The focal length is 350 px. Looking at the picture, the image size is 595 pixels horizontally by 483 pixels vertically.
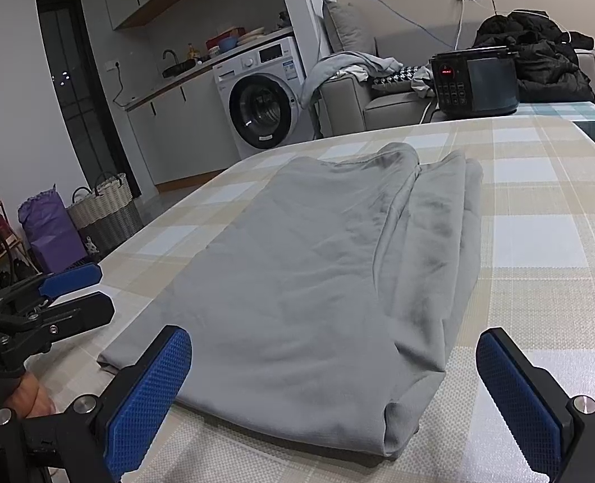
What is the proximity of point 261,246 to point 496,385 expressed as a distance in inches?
10.28

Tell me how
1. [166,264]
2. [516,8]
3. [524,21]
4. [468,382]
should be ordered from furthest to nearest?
[516,8], [524,21], [166,264], [468,382]

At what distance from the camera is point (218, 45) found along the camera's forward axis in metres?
2.165

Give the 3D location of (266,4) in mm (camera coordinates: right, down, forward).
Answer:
(-281, -1818, 2178)

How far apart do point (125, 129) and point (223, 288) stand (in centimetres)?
313.4

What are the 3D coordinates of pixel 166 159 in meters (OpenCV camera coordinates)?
(-1.177, -0.725, 2.853)

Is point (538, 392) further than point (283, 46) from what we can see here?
No

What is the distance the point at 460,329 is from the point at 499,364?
3.77 inches

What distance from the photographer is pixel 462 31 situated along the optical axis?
177.6cm

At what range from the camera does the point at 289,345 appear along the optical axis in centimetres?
20.0

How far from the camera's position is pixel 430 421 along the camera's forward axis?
13.2cm

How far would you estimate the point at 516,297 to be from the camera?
17.5cm

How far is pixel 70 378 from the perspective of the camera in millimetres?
232

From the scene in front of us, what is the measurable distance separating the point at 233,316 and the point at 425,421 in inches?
6.06

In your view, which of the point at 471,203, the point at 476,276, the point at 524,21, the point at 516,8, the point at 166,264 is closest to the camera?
the point at 476,276

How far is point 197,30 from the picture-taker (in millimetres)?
2512

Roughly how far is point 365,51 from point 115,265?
196.9 centimetres

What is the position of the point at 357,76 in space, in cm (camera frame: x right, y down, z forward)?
(29.0, -84.2, 158.2)

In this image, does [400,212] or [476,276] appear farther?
[400,212]

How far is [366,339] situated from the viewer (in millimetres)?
179

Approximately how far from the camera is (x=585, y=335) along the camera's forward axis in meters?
0.130

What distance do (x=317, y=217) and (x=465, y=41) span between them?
2235 millimetres

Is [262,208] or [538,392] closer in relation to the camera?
[538,392]
